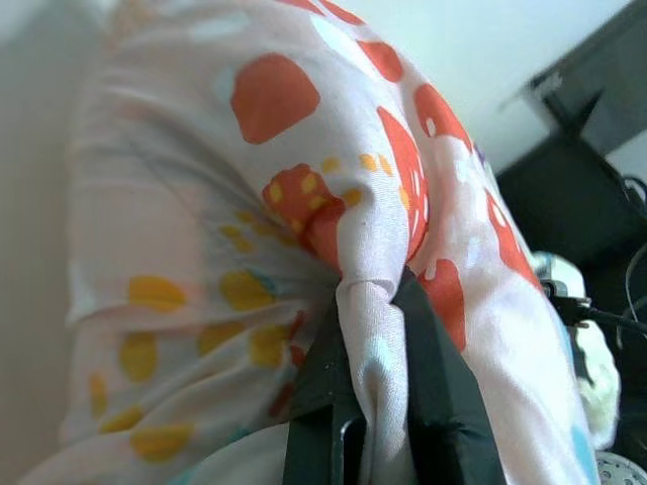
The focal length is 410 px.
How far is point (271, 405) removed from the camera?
0.288ft

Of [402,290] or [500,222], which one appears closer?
[402,290]

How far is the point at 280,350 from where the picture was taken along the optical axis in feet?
0.314

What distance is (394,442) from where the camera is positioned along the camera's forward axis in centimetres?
6.3

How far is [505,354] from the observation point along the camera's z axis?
3.84 inches

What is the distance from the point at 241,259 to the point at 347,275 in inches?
1.56

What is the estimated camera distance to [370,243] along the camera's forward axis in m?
0.075

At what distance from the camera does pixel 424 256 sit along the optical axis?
4.13 inches

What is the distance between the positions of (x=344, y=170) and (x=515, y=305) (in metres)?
0.061

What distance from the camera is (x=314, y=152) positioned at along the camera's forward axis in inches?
3.75

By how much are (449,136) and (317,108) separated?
0.059 meters

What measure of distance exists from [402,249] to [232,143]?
0.185 feet

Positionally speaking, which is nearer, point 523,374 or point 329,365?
point 329,365

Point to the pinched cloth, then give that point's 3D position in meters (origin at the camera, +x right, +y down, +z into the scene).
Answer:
(369, 302), at (0.008, 0.011, 0.076)

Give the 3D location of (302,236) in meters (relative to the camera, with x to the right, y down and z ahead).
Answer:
(-0.006, -0.001, 0.099)

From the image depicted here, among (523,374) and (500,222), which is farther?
(500,222)

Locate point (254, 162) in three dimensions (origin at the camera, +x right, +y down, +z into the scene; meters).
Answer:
(-0.018, -0.020, 0.105)

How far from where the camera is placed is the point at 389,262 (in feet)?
0.250
